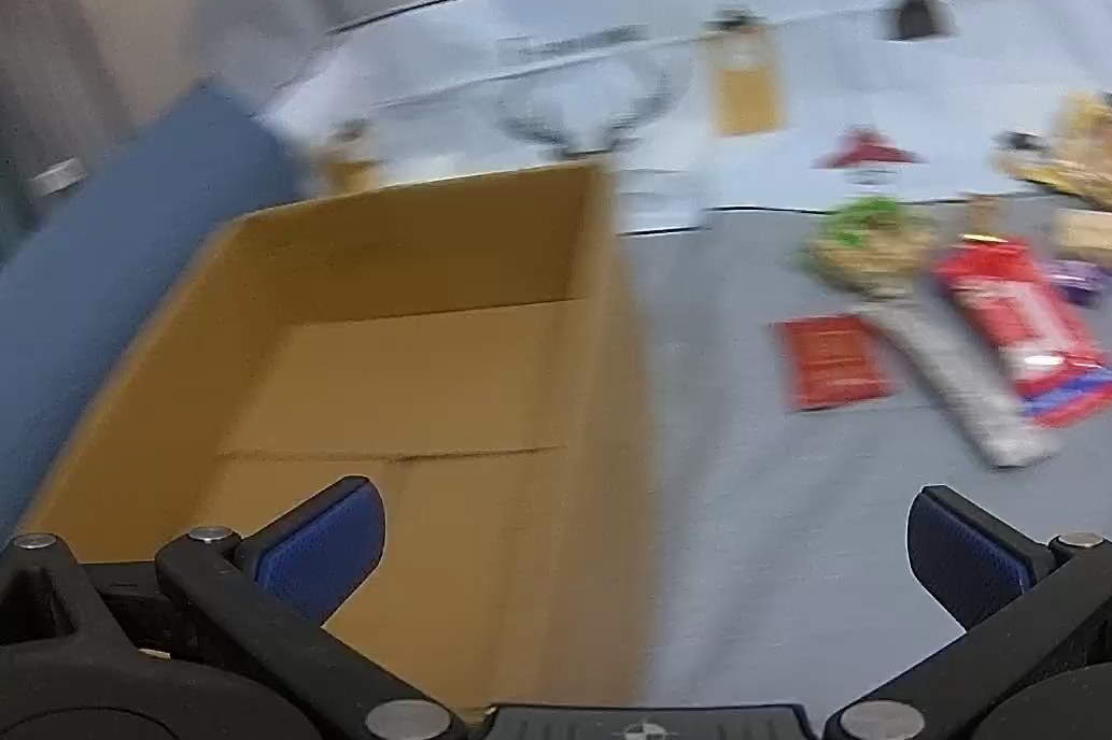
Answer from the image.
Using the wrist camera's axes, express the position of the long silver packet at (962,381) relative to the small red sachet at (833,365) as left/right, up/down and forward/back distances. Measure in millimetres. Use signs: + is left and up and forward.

(-70, -8, -37)

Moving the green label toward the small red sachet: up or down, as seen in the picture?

down

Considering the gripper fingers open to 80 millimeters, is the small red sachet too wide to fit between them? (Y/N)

N

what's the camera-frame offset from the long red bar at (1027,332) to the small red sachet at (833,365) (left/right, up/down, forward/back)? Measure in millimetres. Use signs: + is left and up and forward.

(110, -20, 42)

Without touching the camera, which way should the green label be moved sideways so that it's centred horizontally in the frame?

left

